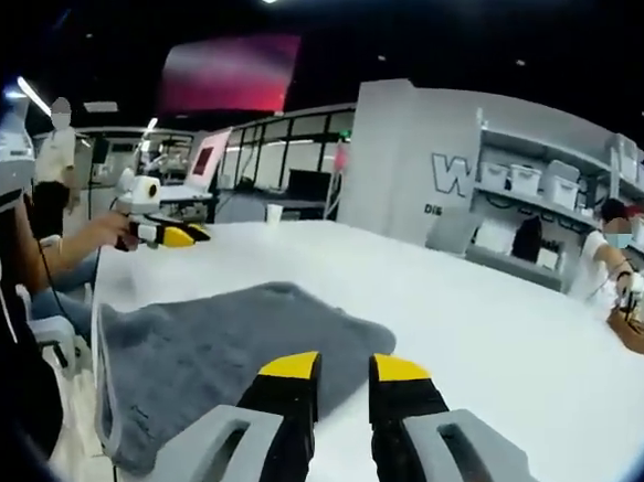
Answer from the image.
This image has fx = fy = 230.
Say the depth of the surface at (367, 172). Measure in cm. I'd estimate 283 centimetres.
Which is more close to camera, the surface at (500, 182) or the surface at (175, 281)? I'd say the surface at (175, 281).
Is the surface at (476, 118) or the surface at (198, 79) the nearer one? The surface at (198, 79) is closest.
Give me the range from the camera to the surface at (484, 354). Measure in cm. Looks like 28 centimetres.
